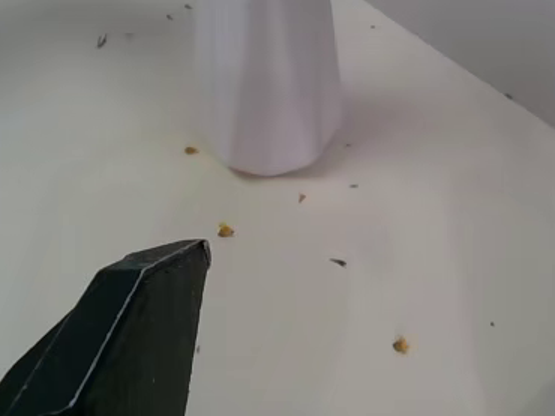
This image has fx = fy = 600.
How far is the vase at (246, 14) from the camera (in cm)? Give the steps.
Physical size ≈ 6.0 cm
Endpoints: (197, 20), (330, 5)
Size in pixels = √((330 - 197)² + (20 - 5)²) = 134 px
Distance = focal length · physical size / size in pixels = 600 · 6.0 / 134 = 26.9 cm
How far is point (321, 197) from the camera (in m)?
0.307
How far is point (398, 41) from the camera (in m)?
0.410
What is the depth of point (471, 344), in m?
0.258
